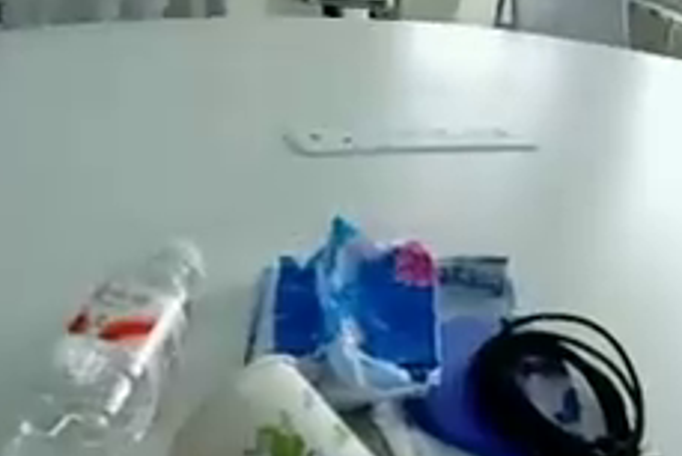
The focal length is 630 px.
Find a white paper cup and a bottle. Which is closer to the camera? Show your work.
White paper cup: pixel (263, 451), depth ≈ 23.6 cm
Bottle: pixel (117, 350), depth ≈ 27.5 cm
Compare the depths: 23.6 < 27.5
Closer to the camera: white paper cup
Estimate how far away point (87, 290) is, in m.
0.391
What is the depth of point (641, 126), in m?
0.792
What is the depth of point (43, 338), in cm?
35.3
